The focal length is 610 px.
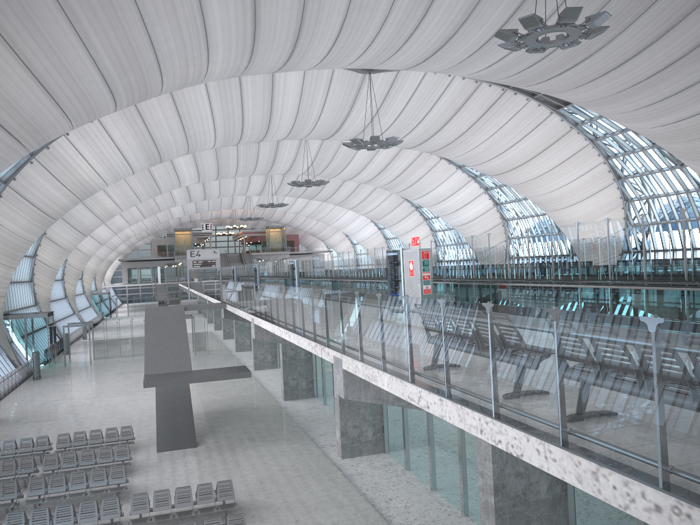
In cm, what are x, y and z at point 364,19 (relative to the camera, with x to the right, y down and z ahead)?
(63, -1050, 2619)

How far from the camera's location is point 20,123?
23.1 m

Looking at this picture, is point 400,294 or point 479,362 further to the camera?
point 400,294

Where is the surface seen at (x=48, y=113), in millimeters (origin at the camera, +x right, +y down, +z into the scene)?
(-11736, -5821, 23627)

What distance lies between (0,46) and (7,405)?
1985 centimetres

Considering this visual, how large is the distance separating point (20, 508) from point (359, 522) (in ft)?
32.2

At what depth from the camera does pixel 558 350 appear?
4593 millimetres

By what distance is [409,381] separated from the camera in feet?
24.3

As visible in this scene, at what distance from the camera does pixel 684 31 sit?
94.6 feet

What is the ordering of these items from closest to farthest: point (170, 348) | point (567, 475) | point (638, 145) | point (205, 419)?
point (567, 475), point (170, 348), point (205, 419), point (638, 145)

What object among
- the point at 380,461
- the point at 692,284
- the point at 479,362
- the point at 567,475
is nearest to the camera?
the point at 567,475

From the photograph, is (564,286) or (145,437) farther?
(145,437)

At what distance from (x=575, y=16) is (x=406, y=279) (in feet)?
36.2

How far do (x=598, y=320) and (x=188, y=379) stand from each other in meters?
18.4

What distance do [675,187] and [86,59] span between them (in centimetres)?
4149

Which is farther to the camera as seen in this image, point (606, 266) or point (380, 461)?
point (380, 461)

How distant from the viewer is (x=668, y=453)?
3628mm

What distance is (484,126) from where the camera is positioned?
1845 inches

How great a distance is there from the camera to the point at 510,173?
52120 mm

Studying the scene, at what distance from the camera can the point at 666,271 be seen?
449 inches

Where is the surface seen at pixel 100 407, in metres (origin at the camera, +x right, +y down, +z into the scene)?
(-12.40, 7.23, 30.17)

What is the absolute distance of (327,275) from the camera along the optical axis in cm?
3434

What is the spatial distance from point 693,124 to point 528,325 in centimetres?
3588
